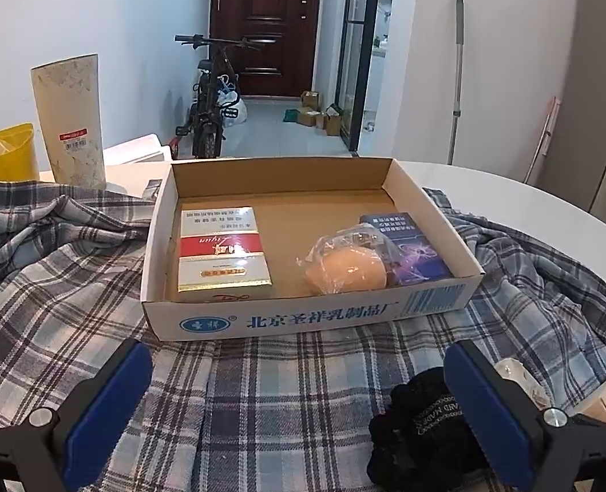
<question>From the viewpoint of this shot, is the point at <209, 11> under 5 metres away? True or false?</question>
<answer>True</answer>
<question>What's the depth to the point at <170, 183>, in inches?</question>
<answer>Approximately 12 inches.</answer>
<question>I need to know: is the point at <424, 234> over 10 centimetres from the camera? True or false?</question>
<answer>True</answer>
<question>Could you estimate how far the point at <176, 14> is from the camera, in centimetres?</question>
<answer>Somewhere near 201 centimetres.</answer>
